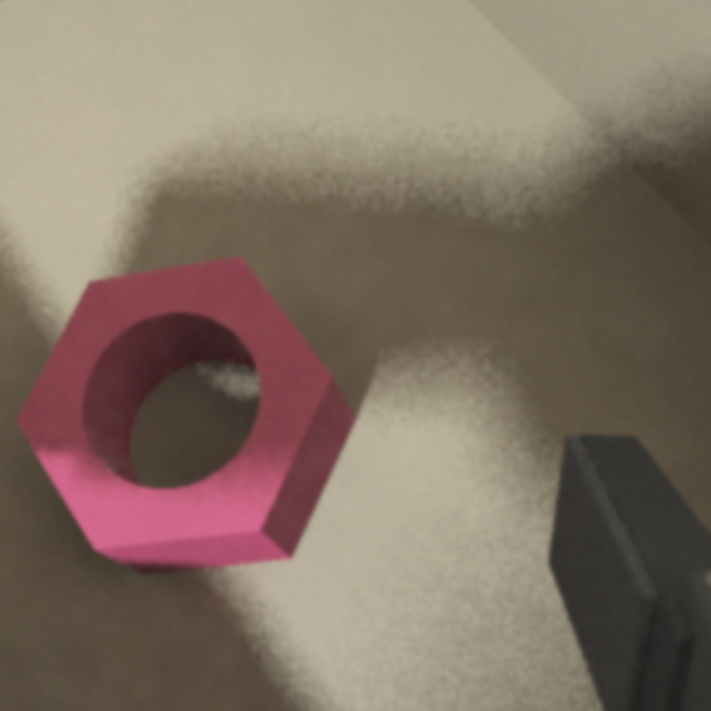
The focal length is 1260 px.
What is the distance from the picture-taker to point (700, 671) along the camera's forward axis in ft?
0.361

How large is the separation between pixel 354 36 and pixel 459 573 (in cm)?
8.9

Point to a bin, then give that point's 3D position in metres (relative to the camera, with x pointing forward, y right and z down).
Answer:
(423, 175), at (0.196, 0.010, -0.028)

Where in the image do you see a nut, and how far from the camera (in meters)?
(120, 375), 0.180 meters

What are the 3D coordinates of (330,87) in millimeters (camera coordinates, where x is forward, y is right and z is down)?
(204, -4, -43)

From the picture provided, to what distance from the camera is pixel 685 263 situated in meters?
0.185

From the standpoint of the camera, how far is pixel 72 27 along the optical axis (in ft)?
0.710

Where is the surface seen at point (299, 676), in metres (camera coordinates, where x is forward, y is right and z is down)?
(0.174, -0.008, 0.044)

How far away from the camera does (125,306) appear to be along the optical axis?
17.4cm

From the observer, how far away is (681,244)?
0.610ft

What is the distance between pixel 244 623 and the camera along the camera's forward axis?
6.98 inches

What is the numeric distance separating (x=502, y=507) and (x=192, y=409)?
0.158 ft

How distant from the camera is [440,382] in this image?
18.5cm

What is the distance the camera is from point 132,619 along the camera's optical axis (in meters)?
0.180
